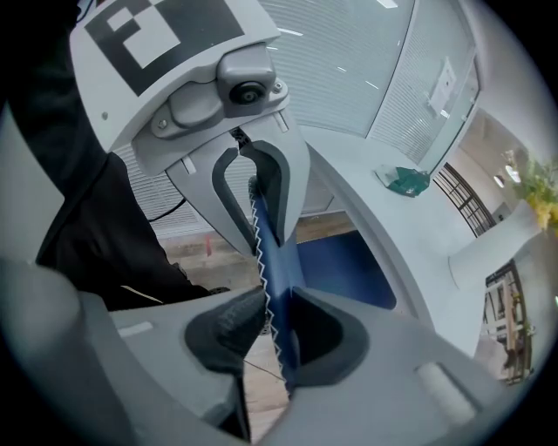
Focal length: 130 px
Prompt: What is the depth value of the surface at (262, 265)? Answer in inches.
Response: 4.1 in

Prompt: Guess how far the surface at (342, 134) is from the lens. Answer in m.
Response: 0.578 m

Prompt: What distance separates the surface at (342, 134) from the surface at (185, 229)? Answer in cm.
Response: 124.1 cm

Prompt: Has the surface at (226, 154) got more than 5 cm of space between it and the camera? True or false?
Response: true

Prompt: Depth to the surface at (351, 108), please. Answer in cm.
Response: 51.9 cm

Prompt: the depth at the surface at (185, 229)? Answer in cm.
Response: 90.9 cm

